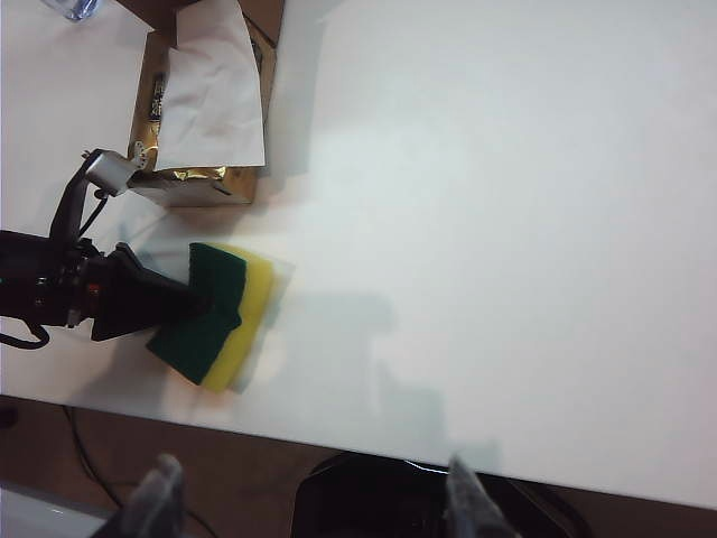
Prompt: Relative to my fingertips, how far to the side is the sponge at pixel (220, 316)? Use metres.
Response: Looks like 0.105 metres to the left.

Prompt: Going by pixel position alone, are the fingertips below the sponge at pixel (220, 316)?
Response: Yes.

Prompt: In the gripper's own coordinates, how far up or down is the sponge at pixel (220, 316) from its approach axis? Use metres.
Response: The gripper should go 0.149 metres down.

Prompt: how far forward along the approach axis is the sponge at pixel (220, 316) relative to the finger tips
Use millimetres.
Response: Still 242 millimetres.

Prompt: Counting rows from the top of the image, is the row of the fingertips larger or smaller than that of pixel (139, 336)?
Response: The row number is larger for the fingertips.

